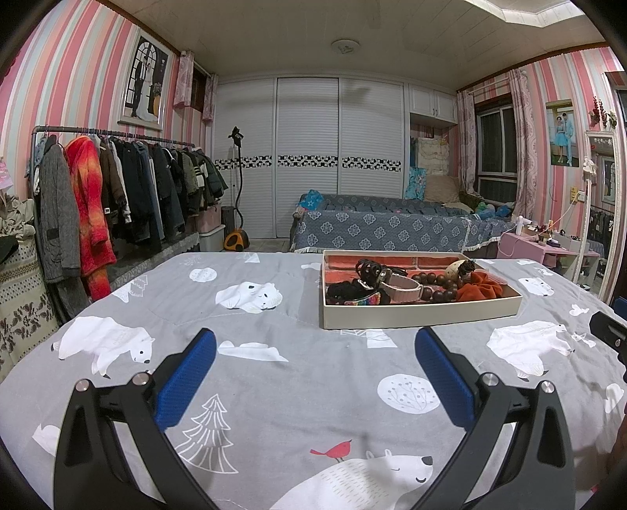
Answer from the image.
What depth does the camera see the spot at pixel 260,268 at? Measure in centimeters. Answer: 48.6
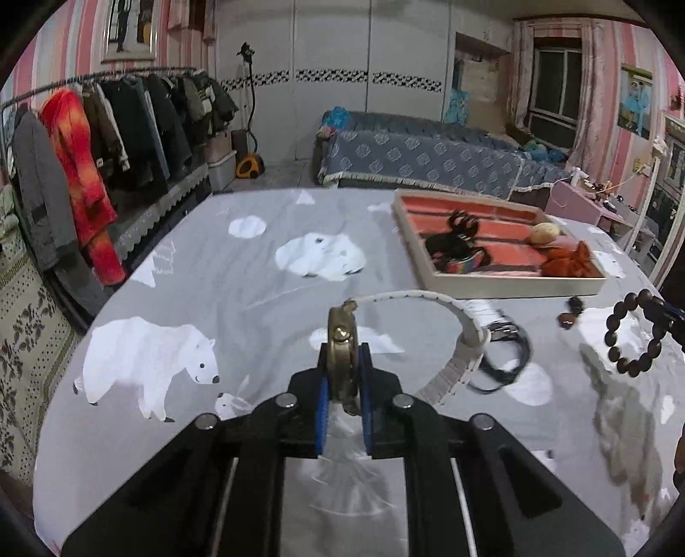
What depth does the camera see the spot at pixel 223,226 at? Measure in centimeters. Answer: 37.5
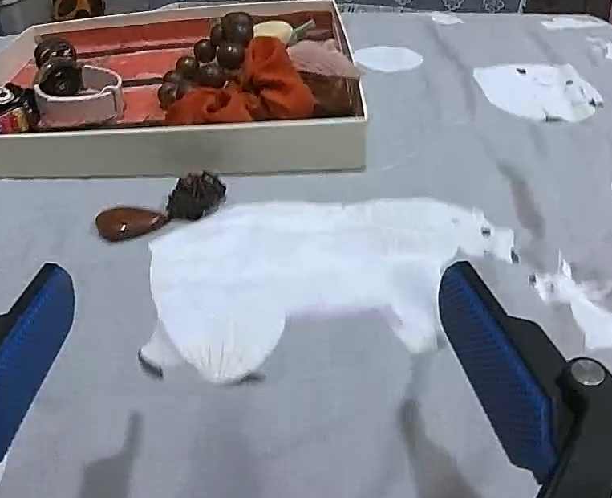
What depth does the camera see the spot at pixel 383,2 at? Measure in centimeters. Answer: 141.1
